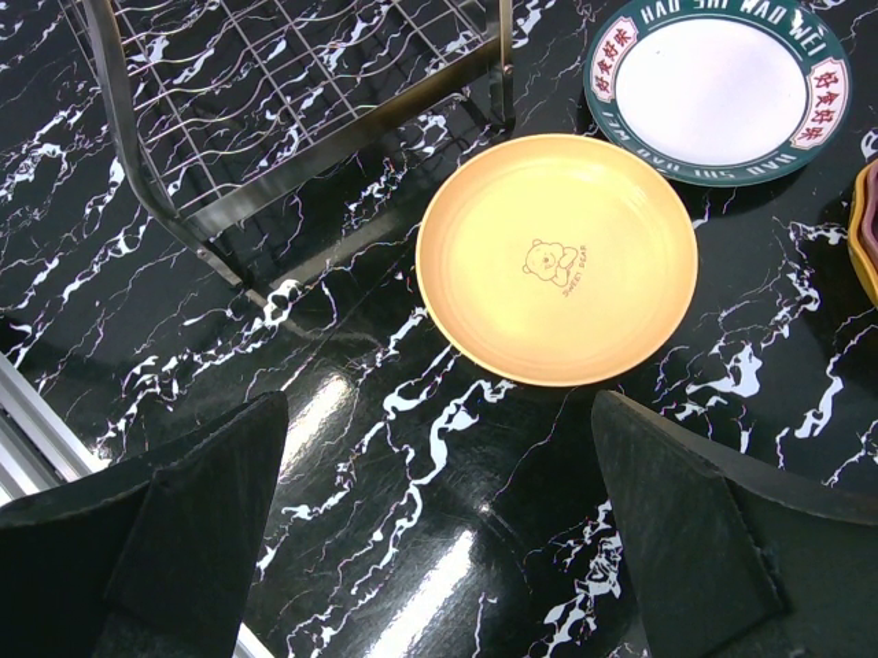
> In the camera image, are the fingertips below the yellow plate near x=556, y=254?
Yes.
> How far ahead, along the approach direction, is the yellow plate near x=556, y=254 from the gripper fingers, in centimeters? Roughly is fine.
Something like 23 centimeters.
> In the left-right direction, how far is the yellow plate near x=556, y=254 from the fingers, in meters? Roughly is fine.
0.09 meters to the right to line up with the yellow plate near x=556, y=254.
